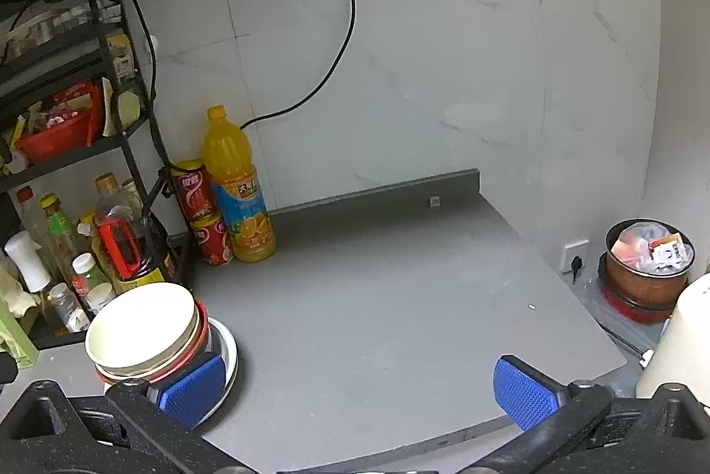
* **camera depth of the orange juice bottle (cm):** 61.6
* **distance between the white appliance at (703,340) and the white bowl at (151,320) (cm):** 75.9
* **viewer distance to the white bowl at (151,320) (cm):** 45.9
